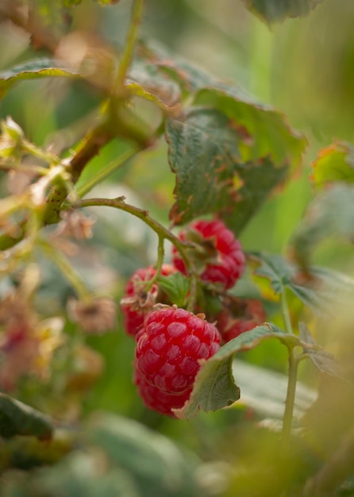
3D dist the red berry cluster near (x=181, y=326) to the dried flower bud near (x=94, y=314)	7.9 cm.
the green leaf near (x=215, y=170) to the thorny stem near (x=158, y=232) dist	2.9 cm.
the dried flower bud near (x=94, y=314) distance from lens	29.2 cm.
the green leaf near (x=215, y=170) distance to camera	24.8 cm.
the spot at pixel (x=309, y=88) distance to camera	16.3 cm.
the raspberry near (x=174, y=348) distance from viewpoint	21.7 cm.
